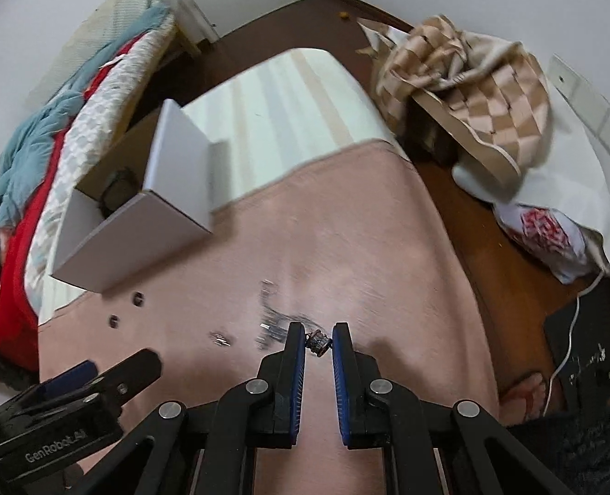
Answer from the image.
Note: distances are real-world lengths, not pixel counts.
The estimated distance from the spot at x=299, y=333 to the spot at x=311, y=55 is 28.4 centimeters.
The estimated depth of the spot at x=557, y=229 from the camera is 31.7 centimeters.
The spot at x=311, y=55 has a depth from the camera of 25.7 centimeters.
The range from the camera to the spot at x=303, y=266 is 17.4 centimeters.
